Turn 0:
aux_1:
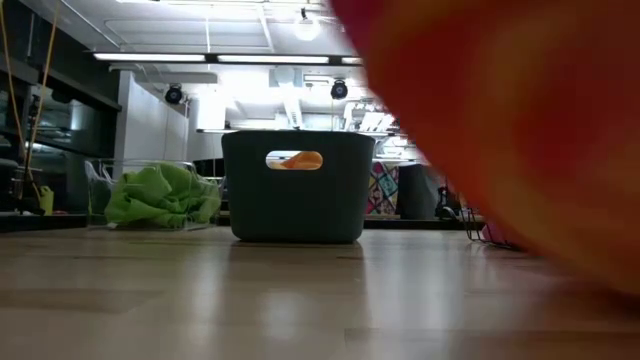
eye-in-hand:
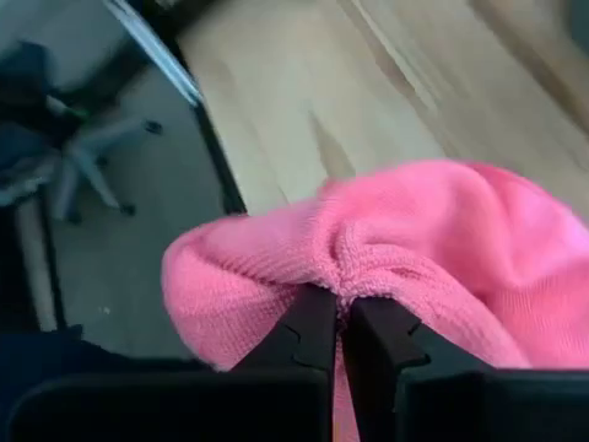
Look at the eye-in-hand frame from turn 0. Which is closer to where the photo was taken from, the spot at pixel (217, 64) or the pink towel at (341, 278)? the pink towel at (341, 278)
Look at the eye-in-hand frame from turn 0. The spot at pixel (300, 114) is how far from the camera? 47.3cm
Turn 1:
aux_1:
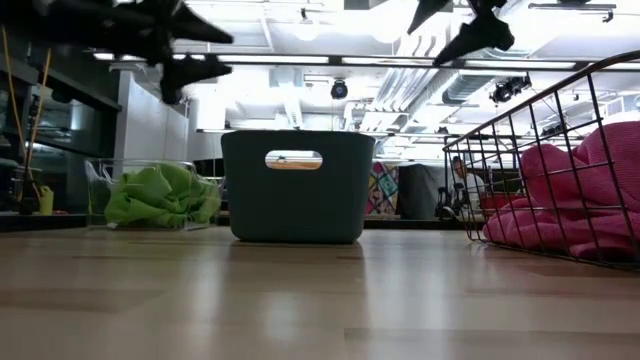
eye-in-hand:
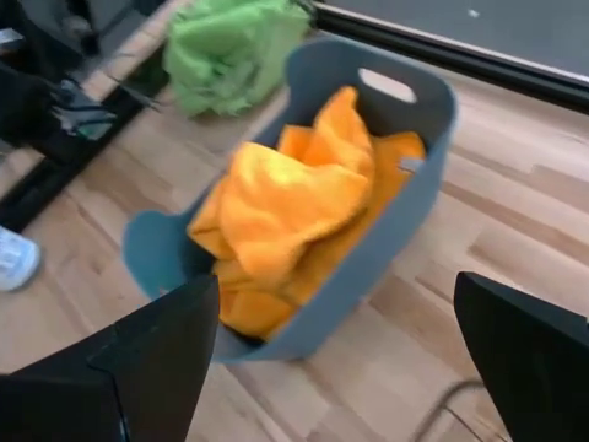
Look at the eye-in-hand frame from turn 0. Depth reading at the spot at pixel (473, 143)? 36.9cm
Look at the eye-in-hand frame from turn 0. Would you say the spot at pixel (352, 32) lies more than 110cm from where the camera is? no
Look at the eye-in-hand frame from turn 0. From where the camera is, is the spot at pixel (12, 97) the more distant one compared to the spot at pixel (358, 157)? yes
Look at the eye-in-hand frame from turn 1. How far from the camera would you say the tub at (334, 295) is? 29.1cm
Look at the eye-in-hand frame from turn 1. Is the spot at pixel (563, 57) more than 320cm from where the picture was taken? no
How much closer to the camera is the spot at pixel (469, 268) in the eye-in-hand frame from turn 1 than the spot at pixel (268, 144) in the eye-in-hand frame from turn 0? 13.5cm
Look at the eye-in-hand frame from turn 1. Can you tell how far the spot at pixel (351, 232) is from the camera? 33.1cm
